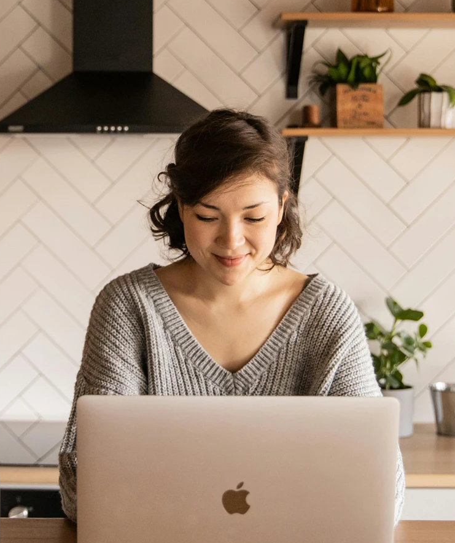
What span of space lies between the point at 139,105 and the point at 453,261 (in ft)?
3.76

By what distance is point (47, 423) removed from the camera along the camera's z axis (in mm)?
2622

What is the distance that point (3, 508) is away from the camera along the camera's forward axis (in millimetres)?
2155

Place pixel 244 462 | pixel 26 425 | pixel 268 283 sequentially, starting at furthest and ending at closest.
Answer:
pixel 26 425 → pixel 268 283 → pixel 244 462

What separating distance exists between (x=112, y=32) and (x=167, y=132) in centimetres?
45

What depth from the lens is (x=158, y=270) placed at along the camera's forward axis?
64.7 inches

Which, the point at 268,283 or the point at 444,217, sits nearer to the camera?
the point at 268,283

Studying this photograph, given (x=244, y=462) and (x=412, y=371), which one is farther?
(x=412, y=371)

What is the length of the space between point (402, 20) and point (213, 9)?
0.60m

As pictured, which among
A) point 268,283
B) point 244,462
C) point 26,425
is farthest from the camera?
point 26,425

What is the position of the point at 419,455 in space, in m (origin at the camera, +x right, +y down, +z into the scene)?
(0.53, 0.51, 2.29)

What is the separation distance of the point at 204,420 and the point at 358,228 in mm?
1829

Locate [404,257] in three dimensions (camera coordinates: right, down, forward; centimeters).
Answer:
(58, -5, 271)

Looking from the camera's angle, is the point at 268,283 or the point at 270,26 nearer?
the point at 268,283

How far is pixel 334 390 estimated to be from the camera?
1.41m

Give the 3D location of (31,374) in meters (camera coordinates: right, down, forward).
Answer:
(-0.63, 0.33, 2.66)

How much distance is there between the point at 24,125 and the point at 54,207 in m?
0.40

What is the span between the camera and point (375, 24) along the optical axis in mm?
2600

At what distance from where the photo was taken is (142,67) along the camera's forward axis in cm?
251

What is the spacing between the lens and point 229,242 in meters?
1.37

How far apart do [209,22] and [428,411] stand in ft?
4.76

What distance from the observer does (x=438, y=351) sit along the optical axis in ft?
8.91

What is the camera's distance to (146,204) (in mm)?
2694
